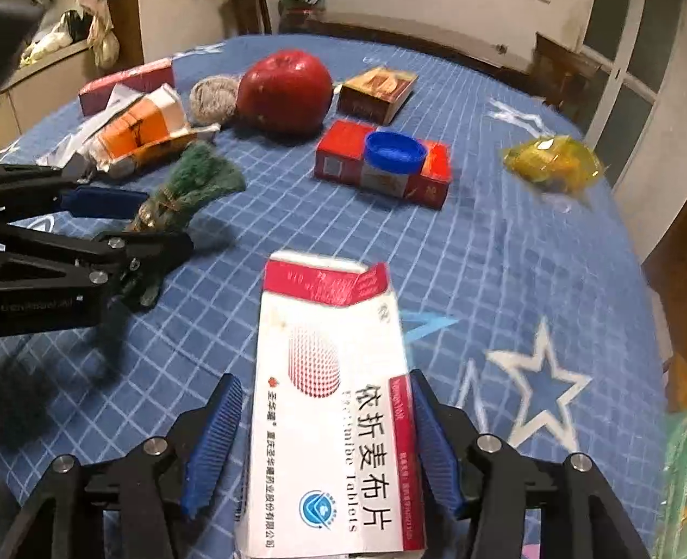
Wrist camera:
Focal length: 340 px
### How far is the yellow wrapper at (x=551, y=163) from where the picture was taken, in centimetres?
24.2 centimetres.

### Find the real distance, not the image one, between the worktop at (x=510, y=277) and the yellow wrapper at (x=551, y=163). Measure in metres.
0.151 metres.

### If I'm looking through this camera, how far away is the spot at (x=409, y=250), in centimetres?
18.0 centimetres.

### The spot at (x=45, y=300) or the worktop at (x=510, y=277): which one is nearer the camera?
The spot at (x=45, y=300).

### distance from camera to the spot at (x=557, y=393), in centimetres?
13.2 centimetres.

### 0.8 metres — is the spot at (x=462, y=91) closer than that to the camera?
Yes.

